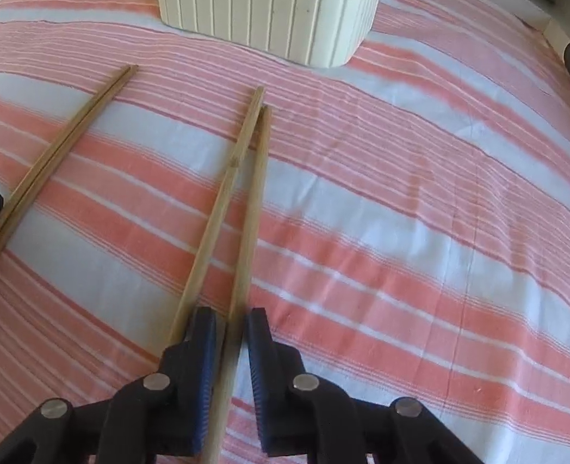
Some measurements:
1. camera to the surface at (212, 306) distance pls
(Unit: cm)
Roughly 12.5 centimetres from the viewpoint.
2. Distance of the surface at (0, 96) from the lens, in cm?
Estimated at 16.4 centimetres.
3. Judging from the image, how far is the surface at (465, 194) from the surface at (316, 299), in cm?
Just about 11.3 centimetres.
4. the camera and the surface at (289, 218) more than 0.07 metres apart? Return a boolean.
True
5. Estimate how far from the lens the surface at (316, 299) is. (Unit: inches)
About 5.3 inches.
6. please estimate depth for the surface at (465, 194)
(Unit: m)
0.174 metres from the camera.
